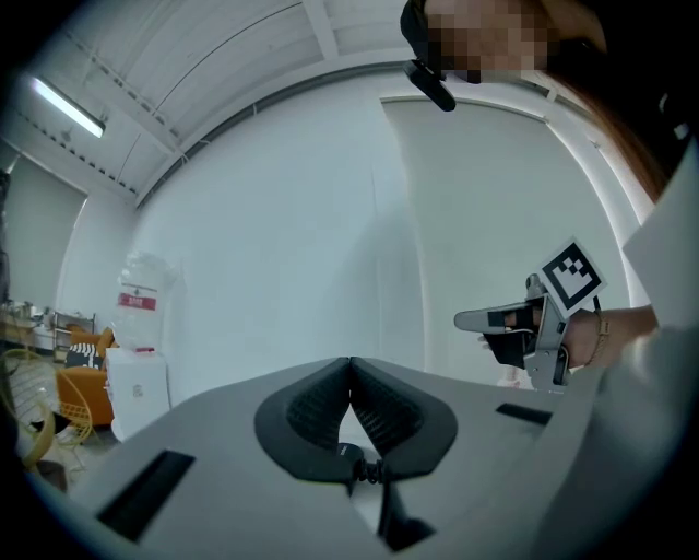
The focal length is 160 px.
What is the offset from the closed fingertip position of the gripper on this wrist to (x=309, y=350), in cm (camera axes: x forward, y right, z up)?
(39.6, -13.7, -17.6)

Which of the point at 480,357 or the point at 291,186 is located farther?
the point at 291,186

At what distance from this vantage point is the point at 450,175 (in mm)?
648

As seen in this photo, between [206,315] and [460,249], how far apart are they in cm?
111.3

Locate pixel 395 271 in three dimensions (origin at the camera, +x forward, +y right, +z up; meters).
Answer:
(0.525, 0.152, 0.026)

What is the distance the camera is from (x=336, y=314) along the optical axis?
20.46 inches

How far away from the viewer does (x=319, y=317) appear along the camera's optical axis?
1.723 ft

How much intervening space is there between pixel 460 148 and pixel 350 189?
0.724m

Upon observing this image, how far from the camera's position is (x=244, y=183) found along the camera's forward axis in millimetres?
780

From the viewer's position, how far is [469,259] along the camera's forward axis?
0.554 meters

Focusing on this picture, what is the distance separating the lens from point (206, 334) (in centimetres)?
58.4

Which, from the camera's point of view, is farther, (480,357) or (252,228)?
(252,228)

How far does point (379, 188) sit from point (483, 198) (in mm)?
497

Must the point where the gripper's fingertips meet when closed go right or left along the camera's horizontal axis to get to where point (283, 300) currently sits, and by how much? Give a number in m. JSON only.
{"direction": "left", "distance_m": 0.240}

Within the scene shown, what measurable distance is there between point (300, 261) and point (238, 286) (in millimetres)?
296

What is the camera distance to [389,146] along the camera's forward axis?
65.5 cm

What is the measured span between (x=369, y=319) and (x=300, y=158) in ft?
2.820

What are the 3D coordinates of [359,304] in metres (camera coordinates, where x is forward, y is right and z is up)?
(0.516, 0.034, -0.078)

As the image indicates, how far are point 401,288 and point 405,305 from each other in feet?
0.187

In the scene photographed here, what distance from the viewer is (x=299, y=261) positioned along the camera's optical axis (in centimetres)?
58.5

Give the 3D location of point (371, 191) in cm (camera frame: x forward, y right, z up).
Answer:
(60.9, 9.0, 35.1)

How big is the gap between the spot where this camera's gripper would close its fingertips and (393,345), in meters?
0.419

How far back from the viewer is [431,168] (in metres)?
0.673

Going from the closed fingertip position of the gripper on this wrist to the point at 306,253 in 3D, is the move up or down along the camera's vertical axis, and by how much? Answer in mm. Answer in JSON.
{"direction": "up", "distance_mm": 151}
